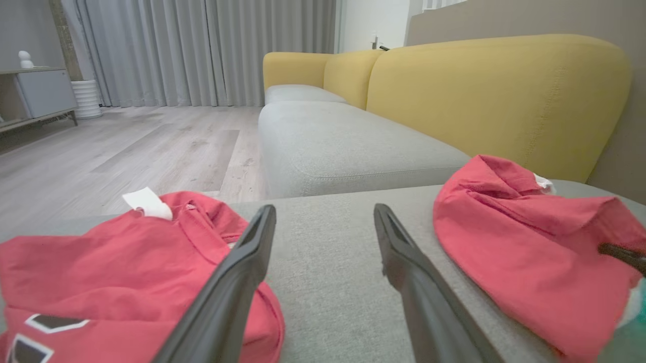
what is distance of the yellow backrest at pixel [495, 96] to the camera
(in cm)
68.7 centimetres
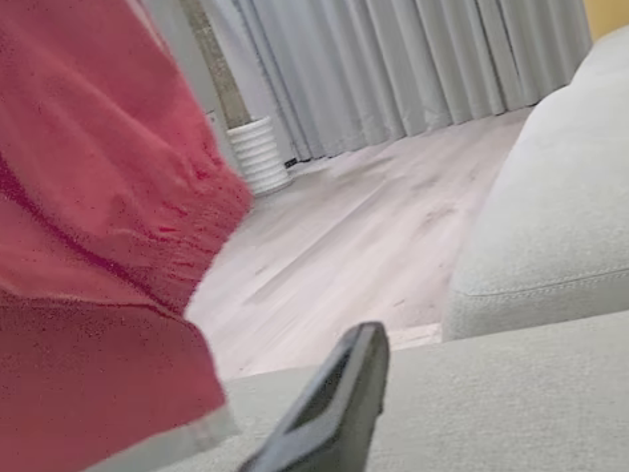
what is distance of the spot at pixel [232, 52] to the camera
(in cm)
402.3 centimetres
